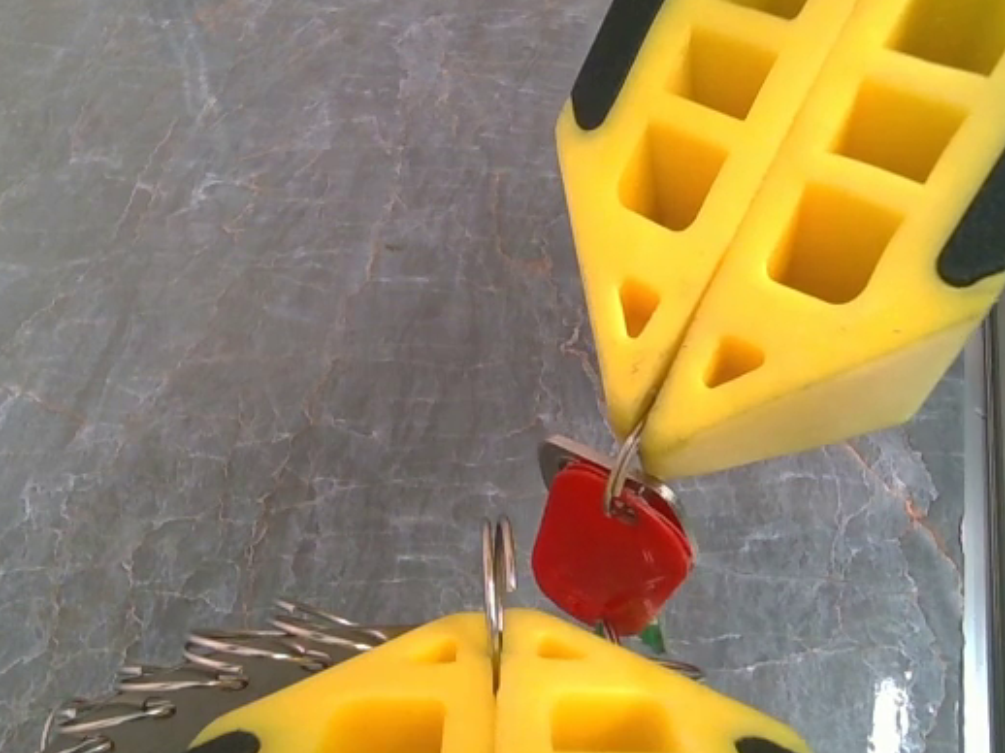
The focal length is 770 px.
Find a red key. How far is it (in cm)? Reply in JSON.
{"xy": [610, 552], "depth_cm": 10.0}
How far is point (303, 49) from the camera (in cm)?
44.4
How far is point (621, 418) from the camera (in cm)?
8.6
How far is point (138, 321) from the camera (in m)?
0.301
